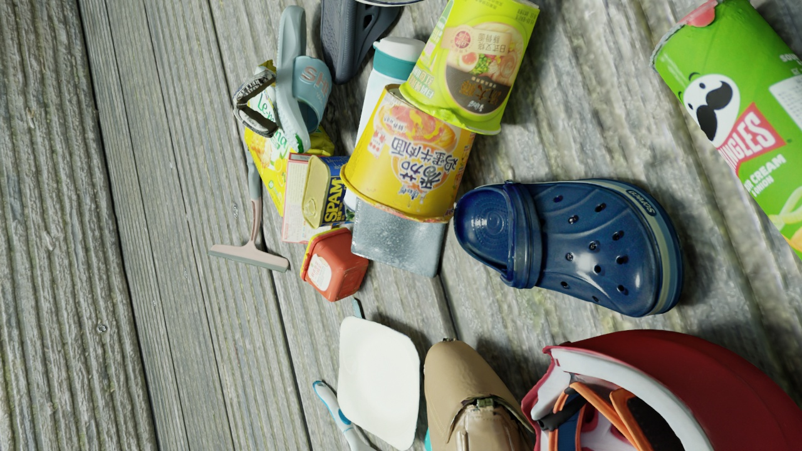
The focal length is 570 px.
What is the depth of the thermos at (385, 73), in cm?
71.8
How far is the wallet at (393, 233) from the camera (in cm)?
71.6
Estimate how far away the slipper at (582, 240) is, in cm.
52.0
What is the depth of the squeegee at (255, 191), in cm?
114.4
